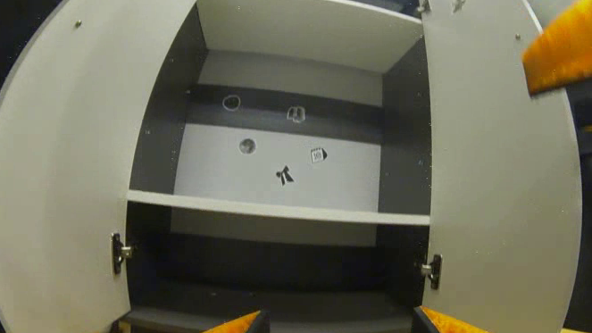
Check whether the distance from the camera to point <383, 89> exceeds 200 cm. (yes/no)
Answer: no
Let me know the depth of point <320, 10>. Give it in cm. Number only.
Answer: 48.9
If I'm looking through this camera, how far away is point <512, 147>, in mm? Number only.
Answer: 252
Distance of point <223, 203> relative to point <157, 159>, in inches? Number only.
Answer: 8.6
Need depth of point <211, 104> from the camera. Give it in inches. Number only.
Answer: 25.2
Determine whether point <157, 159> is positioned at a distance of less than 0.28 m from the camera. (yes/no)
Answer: no
